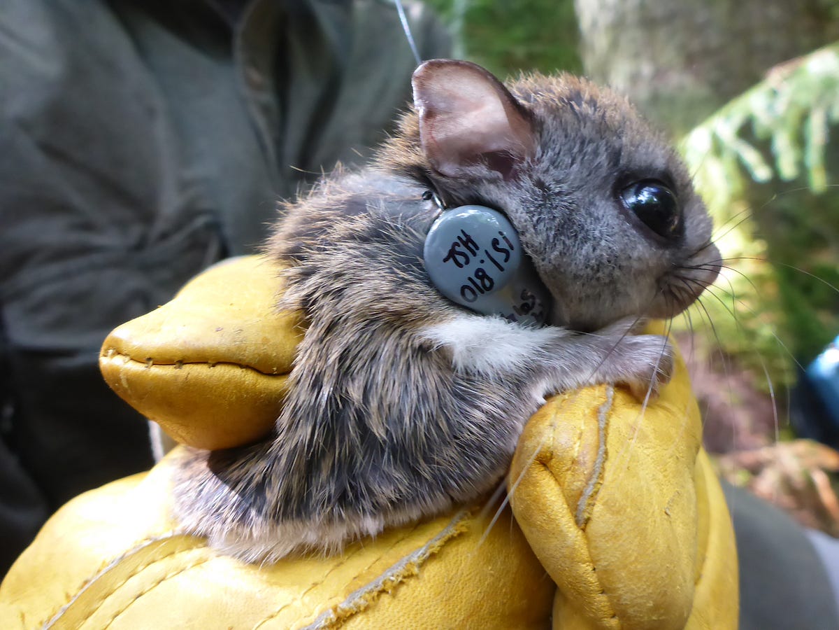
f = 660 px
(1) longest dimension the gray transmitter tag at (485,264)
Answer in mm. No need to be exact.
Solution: 22 mm
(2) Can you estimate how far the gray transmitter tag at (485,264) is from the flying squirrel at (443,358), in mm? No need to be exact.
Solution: 15 mm
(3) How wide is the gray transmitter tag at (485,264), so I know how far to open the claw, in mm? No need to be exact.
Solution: 14 mm
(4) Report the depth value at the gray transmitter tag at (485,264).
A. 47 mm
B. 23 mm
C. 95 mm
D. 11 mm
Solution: C.
